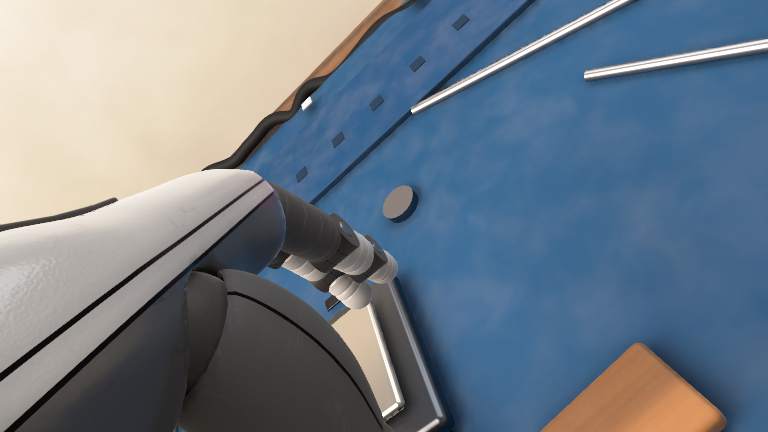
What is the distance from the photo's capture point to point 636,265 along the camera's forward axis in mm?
294

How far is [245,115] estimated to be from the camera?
1462 millimetres

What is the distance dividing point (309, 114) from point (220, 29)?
756 millimetres

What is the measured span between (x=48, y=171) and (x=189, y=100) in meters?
0.46

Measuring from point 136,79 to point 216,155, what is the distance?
0.30m

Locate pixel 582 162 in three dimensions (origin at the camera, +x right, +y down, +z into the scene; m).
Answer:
(0.145, -0.039, 0.357)

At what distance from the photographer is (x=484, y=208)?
39.7 cm

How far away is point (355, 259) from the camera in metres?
0.18

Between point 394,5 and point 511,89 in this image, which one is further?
point 394,5

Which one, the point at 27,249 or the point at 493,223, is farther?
the point at 493,223

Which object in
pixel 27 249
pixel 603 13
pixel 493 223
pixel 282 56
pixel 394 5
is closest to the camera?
pixel 27 249

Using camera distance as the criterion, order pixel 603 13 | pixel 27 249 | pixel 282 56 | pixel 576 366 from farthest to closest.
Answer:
pixel 282 56, pixel 603 13, pixel 576 366, pixel 27 249

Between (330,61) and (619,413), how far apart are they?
66.6cm

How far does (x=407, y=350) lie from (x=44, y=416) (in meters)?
0.31

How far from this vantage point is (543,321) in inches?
12.39

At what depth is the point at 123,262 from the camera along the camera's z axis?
0.07 m

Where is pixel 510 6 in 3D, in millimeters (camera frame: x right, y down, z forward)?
(130, -215, 502)

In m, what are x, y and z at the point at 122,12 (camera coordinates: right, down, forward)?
(-0.651, -0.507, 1.219)

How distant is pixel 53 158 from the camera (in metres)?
1.39

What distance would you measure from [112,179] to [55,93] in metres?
0.29

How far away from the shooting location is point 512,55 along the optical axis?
461 mm

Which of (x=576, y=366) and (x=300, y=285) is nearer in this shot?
(x=576, y=366)

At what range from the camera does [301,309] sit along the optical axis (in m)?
0.09
